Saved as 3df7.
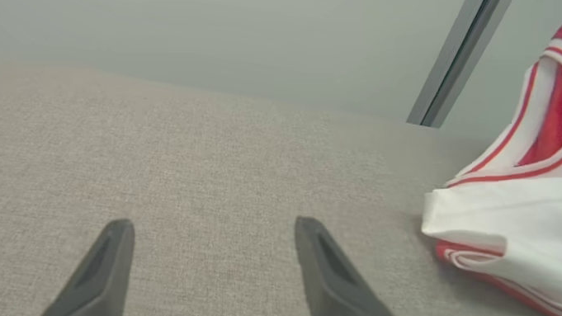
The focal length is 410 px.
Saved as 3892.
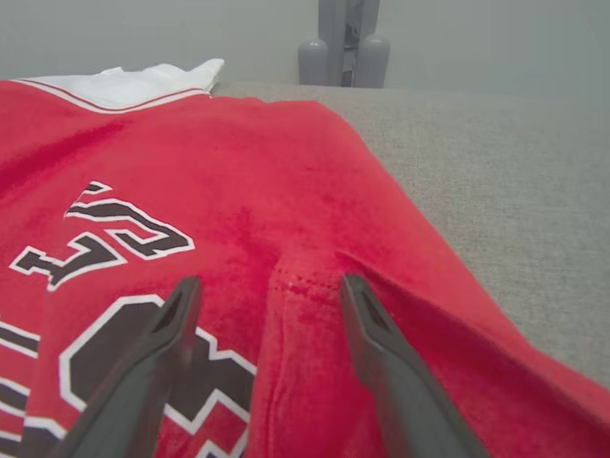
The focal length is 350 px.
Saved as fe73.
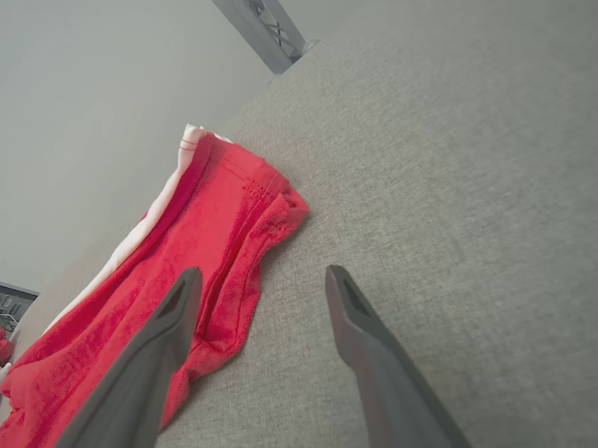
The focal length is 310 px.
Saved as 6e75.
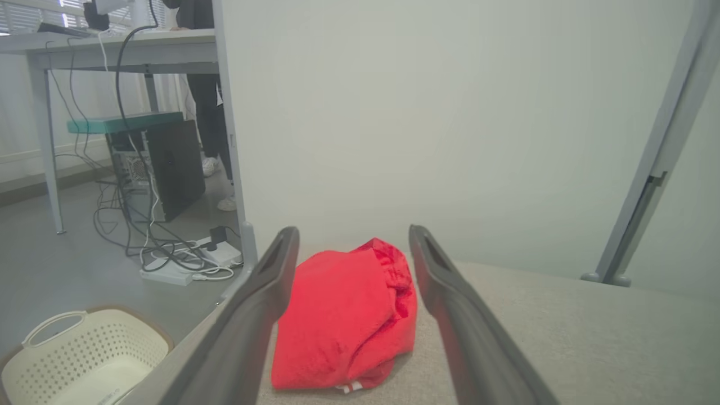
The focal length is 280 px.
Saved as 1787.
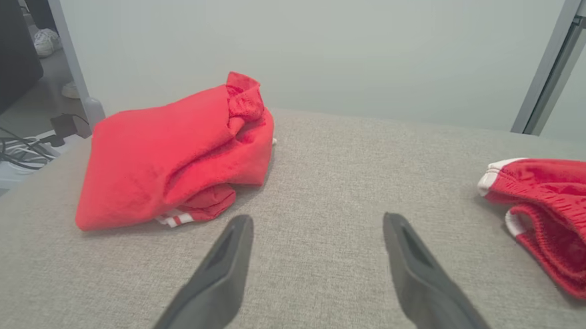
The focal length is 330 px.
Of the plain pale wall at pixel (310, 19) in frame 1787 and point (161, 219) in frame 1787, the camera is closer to point (161, 219) in frame 1787.
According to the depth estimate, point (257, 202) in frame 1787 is 0.261 m from the camera.
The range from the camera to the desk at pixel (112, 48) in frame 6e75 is 0.724 m.
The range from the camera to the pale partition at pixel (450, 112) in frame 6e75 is 0.609 m.
